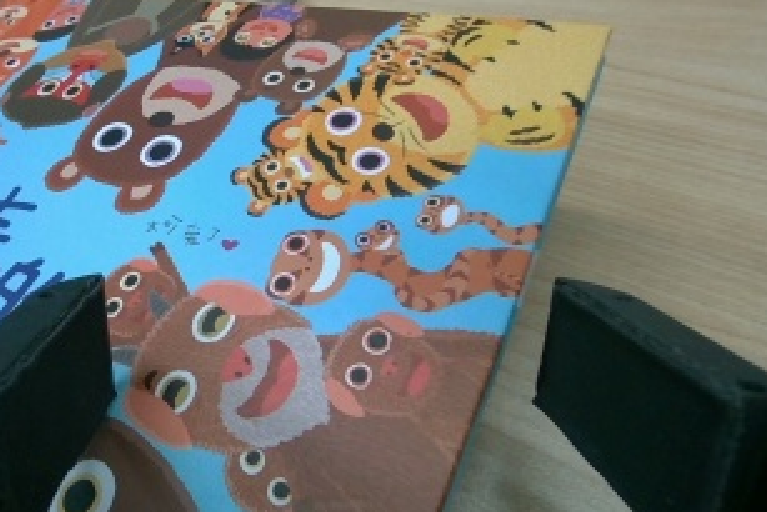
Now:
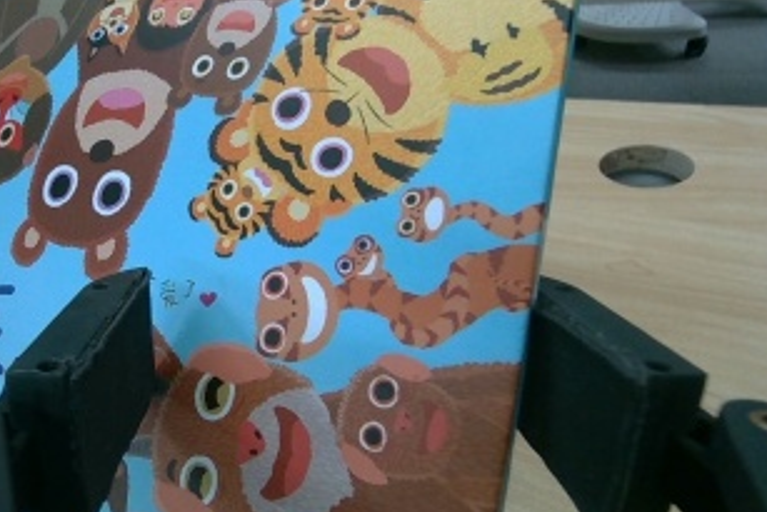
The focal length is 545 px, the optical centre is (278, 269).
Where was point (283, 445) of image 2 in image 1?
moved
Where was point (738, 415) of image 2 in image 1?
on the gripper
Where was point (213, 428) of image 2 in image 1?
moved
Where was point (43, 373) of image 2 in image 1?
on the gripper
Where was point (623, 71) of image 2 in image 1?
out of view
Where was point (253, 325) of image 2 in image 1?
moved
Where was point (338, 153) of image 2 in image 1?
moved
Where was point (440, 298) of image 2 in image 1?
moved
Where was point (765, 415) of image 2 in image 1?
on the gripper
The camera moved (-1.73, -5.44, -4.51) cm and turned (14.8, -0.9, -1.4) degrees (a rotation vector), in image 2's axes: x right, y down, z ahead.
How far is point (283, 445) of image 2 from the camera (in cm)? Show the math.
Same point in image 1: it moved, so can't triangulate
Estimated depth ≈ 8.7 cm
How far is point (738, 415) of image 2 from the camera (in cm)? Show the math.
Same point in image 1: it moves with the camera, so can't triangulate
Estimated depth ≈ 6.1 cm
